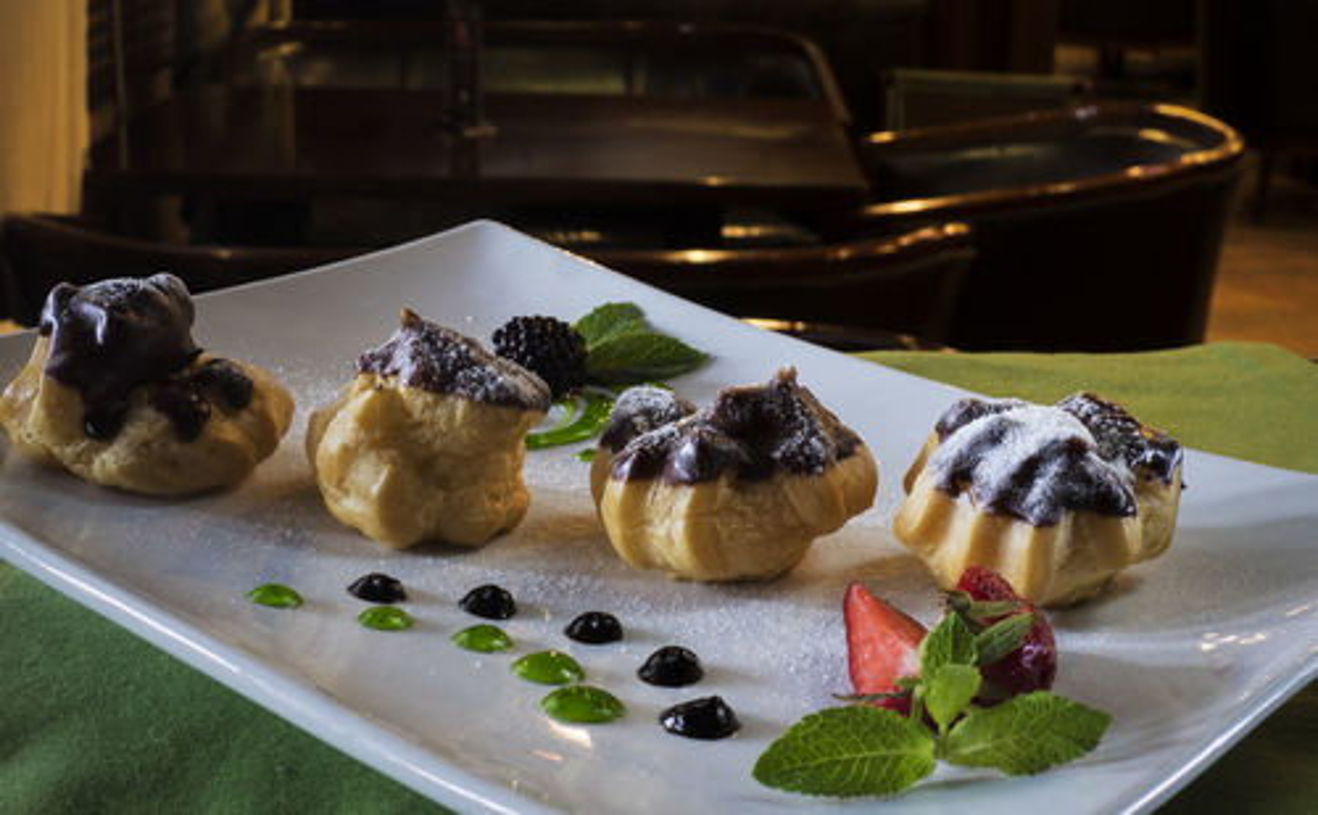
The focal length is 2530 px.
Is the mint sprig seen at x=955, y=721 more distant from the camera than 210 mm? Reply YES or NO.
Answer:
YES
Identify the one closer to the camera: the strawberry seen at x=1029, y=652 or the spot at pixel x=299, y=515.
Answer:
the strawberry seen at x=1029, y=652
Can you tell how far the blackberry seen at x=544, y=349 is from the camera?
Answer:
624 mm
How far from the camera would you say the dessert pastry shell seen at x=1029, y=544 is?
Answer:
495 mm
how far away is the spot at pixel x=201, y=578 from the camera in this shot
Answer:
505 mm
